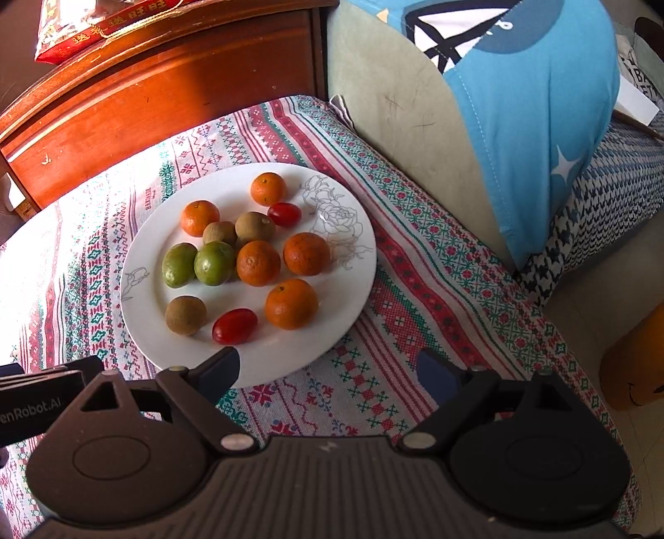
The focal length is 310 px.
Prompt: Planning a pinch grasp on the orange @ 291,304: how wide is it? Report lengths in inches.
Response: 1.2 inches.

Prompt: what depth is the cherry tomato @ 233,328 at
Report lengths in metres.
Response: 0.184 metres.

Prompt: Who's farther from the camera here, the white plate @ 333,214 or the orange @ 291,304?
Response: The white plate.

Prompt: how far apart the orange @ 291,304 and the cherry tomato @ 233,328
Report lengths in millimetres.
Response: 40 millimetres.

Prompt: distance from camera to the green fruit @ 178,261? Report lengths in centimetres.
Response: 20.5 centimetres.

